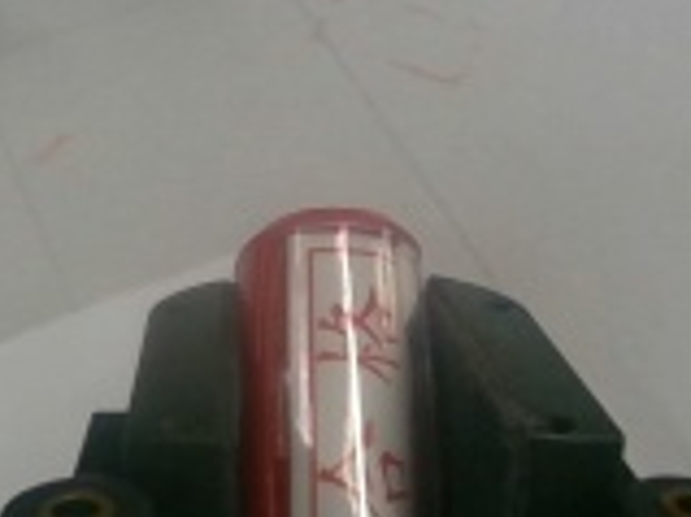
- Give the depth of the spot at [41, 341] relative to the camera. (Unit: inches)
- Roughly 8.0 in.
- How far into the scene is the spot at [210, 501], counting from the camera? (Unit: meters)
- Roughly 0.075 m.
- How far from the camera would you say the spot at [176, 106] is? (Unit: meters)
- Roughly 0.247 m.
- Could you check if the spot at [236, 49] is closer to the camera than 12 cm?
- Nope.
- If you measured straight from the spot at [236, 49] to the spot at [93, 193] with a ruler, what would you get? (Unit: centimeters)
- Roughly 6.1 cm.
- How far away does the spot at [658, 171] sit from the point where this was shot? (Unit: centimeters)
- Roughly 24.7 cm.
